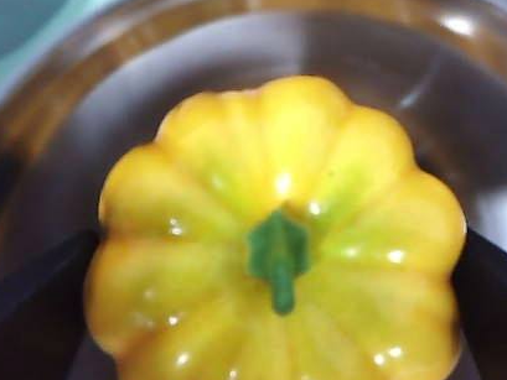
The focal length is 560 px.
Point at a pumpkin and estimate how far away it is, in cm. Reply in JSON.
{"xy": [280, 244], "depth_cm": 8.7}
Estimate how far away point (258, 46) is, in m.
0.128
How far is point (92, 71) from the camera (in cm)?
11.7
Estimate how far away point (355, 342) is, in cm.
8.7
